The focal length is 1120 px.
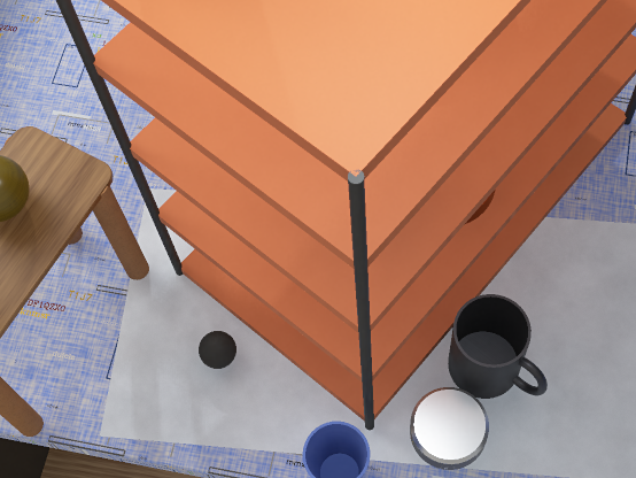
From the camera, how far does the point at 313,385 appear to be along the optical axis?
126.3cm

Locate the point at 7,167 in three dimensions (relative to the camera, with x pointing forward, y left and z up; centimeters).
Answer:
(108.4, 29.9, 6.9)

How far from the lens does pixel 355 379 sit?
1.25 metres

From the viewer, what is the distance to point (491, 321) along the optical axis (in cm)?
124.1

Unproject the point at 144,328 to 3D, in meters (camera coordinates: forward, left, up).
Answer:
(1.304, 0.202, -0.103)

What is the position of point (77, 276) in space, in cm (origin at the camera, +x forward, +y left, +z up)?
(133.7, 28.6, -4.4)

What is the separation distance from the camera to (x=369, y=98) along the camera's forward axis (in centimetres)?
72.8

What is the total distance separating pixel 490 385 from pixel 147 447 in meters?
0.39

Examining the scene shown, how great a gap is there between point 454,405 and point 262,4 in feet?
1.93

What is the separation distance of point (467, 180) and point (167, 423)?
46.4 centimetres

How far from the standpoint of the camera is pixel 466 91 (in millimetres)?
894

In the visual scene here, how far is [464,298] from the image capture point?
1280 millimetres

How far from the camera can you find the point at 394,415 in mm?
1243

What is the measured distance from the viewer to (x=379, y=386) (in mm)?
1242

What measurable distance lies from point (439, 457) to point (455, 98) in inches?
17.87

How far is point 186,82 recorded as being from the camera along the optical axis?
35.90 inches

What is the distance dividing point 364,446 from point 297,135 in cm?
51.8
